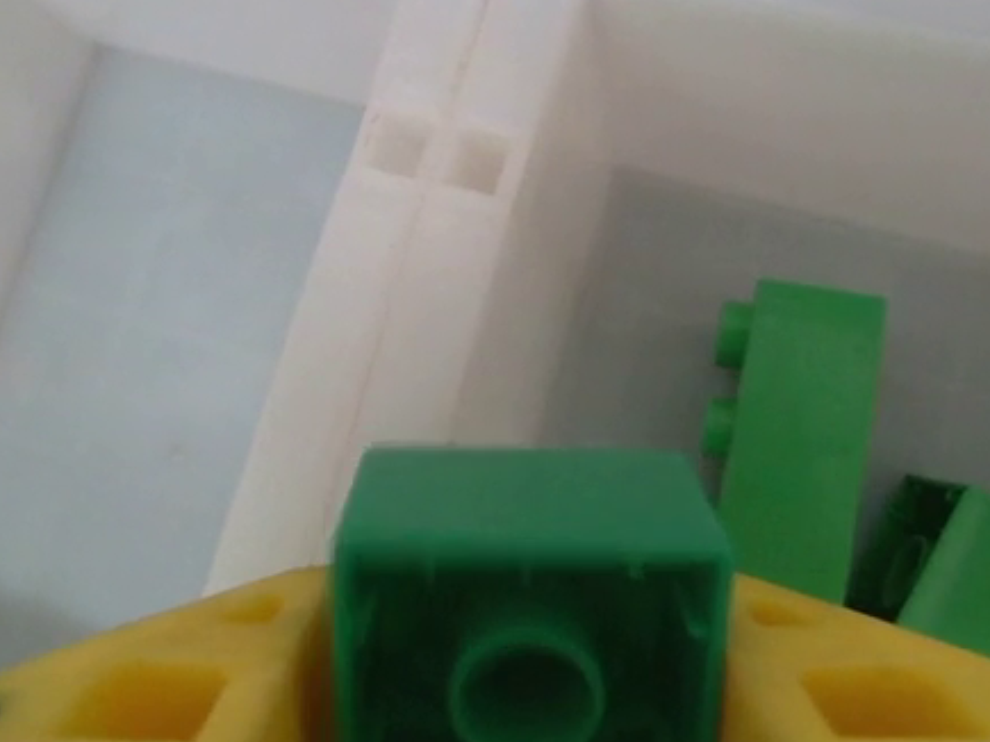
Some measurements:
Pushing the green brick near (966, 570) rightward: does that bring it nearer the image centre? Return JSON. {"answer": "no"}
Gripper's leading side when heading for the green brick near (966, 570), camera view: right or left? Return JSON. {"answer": "right"}
